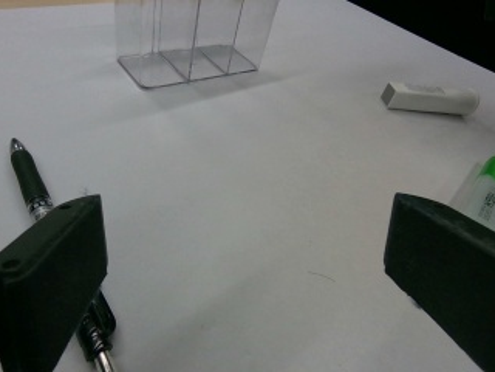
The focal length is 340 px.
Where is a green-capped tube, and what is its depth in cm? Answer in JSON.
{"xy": [492, 189], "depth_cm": 24.0}
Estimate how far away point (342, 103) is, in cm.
32.0
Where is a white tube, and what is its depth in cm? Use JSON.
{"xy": [430, 98], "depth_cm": 31.9}
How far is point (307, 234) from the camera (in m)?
0.198
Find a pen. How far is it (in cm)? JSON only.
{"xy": [31, 182], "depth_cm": 17.8}
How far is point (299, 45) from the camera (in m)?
0.401
